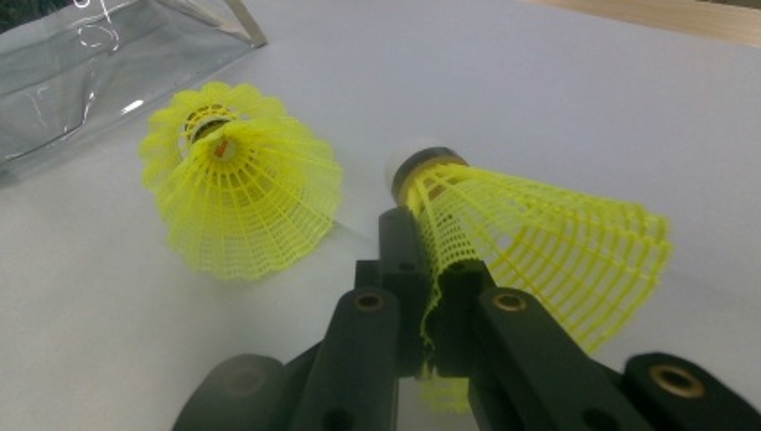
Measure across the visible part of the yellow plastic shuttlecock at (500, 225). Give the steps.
Actual size ≈ 8.6 cm
Edge pixels: (394, 176), (649, 294)
Size in the image = sqrt((649 - 394)^2 + (294 - 176)^2) = 281 px
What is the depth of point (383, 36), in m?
0.277
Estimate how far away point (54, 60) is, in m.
0.321
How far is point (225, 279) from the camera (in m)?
0.160
